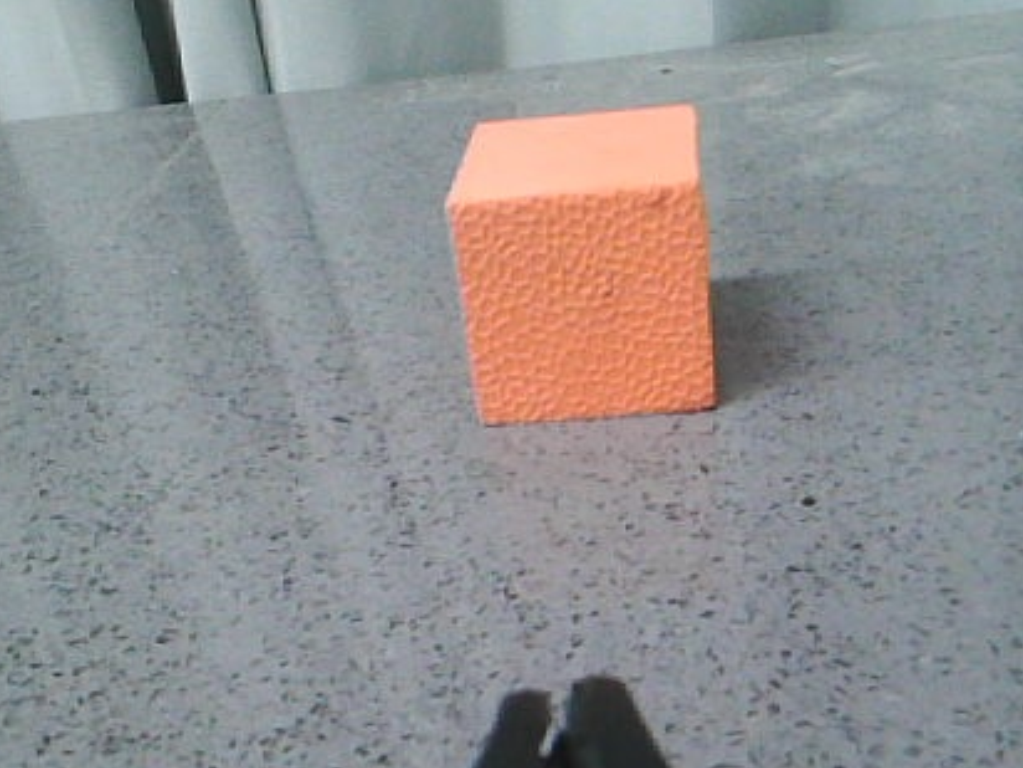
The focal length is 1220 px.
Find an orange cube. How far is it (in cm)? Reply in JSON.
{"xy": [579, 229], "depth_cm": 28.1}
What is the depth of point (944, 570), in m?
0.240
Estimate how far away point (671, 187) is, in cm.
27.5
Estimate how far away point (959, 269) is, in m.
0.357
